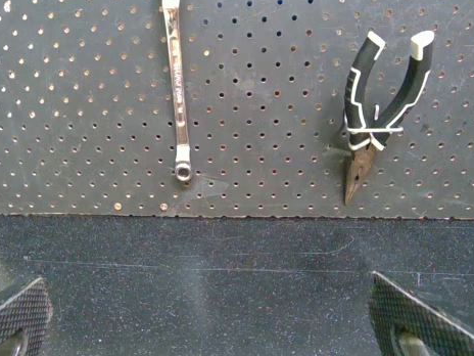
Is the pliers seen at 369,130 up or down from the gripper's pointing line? down
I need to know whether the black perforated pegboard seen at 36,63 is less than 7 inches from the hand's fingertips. no
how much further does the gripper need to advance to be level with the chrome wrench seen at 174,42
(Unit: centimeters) 24.1 centimeters
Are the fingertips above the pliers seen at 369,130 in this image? no
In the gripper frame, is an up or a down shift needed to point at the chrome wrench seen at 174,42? up
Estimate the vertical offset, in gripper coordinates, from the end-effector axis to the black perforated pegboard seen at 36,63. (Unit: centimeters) up by 2.5 centimeters
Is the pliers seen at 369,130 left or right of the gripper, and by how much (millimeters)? right by 135 millimeters
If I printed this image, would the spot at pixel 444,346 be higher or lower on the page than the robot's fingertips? lower
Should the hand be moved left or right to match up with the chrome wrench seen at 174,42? left
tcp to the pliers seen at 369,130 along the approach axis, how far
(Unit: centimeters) 21.4 centimeters
